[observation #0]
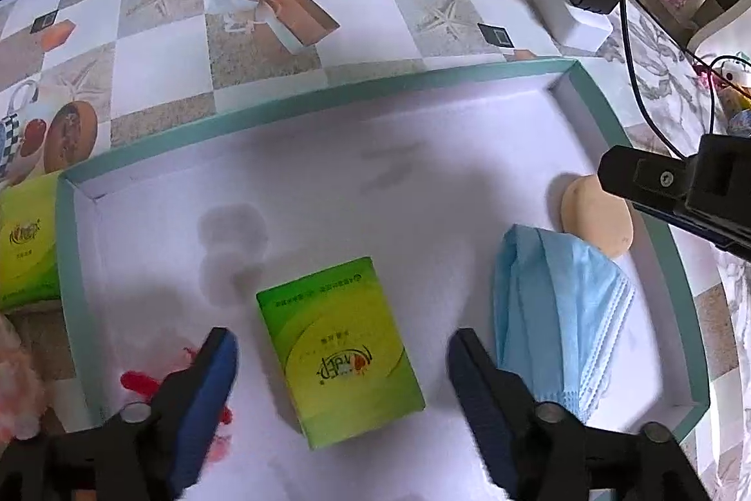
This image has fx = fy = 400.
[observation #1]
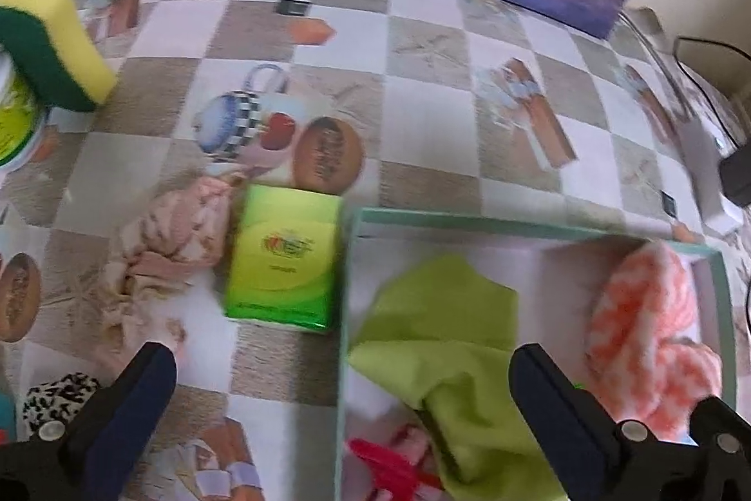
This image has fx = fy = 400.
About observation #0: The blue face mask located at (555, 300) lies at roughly 143 millimetres from the camera.
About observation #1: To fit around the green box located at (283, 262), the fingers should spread 48 millimetres.
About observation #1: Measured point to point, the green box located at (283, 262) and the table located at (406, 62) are 168 millimetres apart.
